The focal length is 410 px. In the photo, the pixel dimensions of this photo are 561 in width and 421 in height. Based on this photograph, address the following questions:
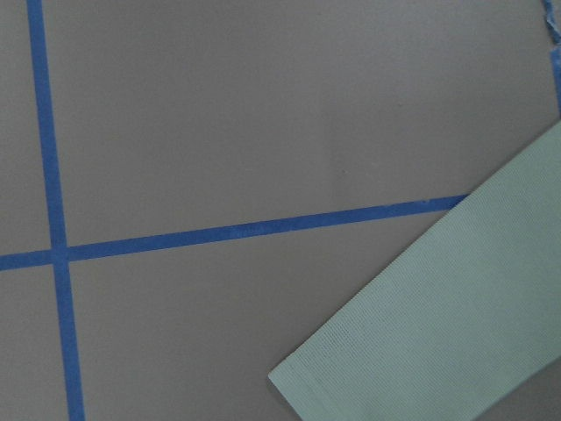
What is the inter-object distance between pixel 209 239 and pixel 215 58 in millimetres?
133

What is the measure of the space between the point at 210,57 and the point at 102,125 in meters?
0.092

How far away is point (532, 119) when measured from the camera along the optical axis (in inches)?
12.99

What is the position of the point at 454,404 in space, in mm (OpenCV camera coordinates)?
(130, 144, 305)

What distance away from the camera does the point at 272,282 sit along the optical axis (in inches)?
11.60

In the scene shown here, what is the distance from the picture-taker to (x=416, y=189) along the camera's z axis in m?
0.313

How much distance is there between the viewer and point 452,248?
0.312 meters

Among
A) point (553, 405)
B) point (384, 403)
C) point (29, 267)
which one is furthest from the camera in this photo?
point (553, 405)

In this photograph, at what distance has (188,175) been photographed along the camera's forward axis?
0.955ft

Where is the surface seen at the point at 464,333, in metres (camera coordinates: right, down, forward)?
(0.139, 0.092, 0.309)

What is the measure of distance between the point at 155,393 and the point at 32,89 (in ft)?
0.741

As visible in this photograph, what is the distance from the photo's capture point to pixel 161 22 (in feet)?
0.970

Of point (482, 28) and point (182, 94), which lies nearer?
point (182, 94)

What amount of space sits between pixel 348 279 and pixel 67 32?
0.879 feet

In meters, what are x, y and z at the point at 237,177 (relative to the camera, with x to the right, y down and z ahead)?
(-0.032, -0.026, 0.296)

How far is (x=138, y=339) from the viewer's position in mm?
280

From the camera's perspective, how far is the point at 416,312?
30.5 cm

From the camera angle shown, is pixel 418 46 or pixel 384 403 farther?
pixel 418 46

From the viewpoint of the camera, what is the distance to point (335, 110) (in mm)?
309

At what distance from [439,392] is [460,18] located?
293 millimetres

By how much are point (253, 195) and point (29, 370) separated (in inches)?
7.51

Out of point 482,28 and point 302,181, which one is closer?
point 302,181

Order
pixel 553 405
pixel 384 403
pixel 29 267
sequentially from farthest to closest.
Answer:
pixel 553 405 → pixel 384 403 → pixel 29 267
